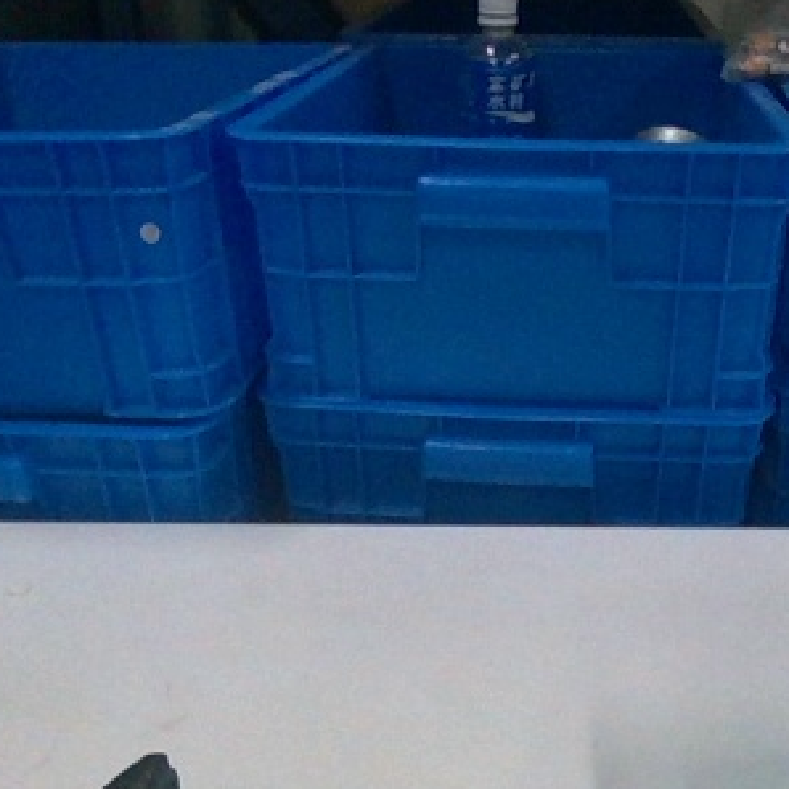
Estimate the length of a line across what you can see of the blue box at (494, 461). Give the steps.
Physical size ≈ 29.2 cm
Edge pixels: (282, 455), (750, 470)
Apparent size = √((750 - 282)² + (470 - 455)²) = 468 px
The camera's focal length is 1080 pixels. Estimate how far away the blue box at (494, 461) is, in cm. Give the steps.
Distance = focal length × physical size / apparent size = 1080 × 29.2 / 468 = 67.4 cm
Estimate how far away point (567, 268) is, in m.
0.600
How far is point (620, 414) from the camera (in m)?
0.645
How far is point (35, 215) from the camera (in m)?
0.556
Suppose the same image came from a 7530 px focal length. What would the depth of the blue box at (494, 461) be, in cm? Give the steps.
Distance = focal length × physical size / apparent size = 7530 × 29.2 / 468 = 469.8 cm
